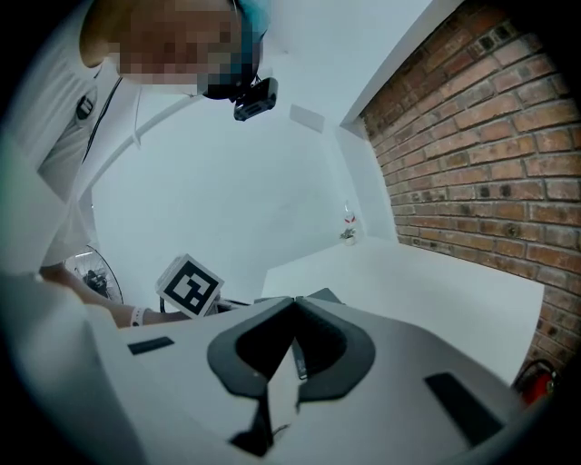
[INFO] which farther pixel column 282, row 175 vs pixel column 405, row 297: pixel column 282, row 175
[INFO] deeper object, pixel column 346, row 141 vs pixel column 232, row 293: pixel column 232, row 293
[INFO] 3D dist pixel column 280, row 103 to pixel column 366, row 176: 76.9 cm
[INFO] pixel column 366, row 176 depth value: 70.2 cm
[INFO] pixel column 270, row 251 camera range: 82.4 cm
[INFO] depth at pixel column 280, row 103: 75.8 cm
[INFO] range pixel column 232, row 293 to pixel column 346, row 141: 118.9 cm
